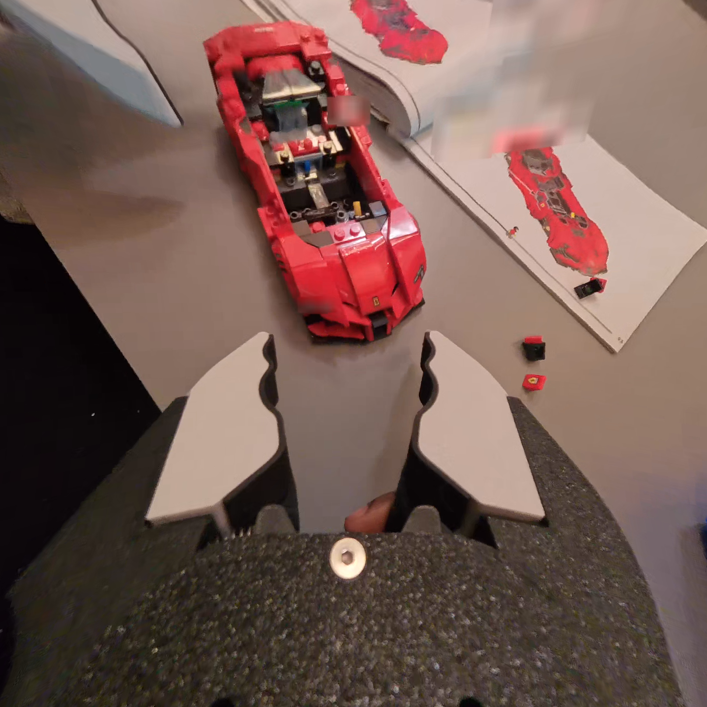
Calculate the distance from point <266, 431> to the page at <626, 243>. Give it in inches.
It's about 10.0 inches.

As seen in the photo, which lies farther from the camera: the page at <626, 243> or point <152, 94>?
The farther one is the page at <626, 243>.

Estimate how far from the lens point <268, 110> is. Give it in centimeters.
Its depth is about 15.5 centimeters.

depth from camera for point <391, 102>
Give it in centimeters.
17.7 centimeters, roughly.

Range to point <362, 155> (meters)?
Depth: 0.153 meters.

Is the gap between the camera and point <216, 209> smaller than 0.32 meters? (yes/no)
yes

